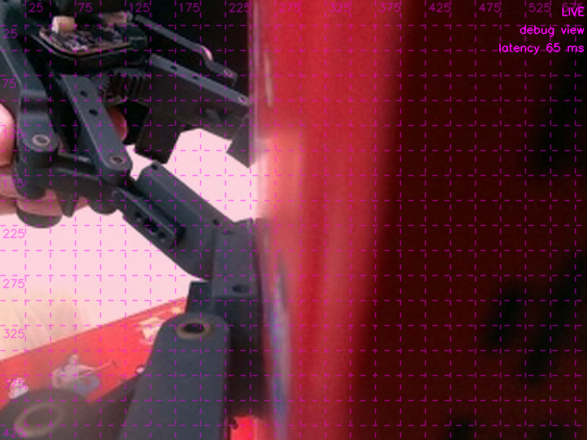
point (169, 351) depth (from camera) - 7.0 cm
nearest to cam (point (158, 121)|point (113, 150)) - Point (113, 150)
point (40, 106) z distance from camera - 13.1 cm
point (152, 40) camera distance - 19.7 cm
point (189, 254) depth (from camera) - 14.3 cm
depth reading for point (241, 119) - 19.9 cm
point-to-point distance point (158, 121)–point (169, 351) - 15.6 cm
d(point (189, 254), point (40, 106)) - 6.5 cm
